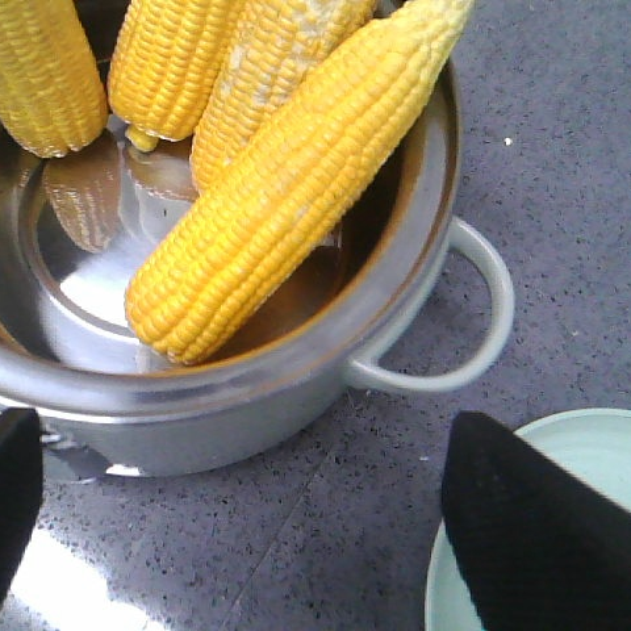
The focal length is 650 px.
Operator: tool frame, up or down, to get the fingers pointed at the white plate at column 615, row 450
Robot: Down
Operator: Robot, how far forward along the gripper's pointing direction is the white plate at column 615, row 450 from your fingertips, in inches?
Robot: Approx. 6.9 in
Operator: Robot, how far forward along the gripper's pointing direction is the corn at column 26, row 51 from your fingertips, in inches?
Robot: Approx. 6.9 in
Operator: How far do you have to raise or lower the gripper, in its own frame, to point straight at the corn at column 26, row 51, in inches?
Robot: 2.6 in up
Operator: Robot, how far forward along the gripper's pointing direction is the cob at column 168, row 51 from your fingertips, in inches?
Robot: Approx. 7.7 in
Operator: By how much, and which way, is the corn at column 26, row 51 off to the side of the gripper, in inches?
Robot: 3.4 in to the left
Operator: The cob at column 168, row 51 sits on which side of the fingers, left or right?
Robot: Left
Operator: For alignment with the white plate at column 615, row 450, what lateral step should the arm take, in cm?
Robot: 18.4 cm to the right
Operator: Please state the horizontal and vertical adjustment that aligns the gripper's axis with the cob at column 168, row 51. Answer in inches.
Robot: 1.3 in to the left and 2.6 in up
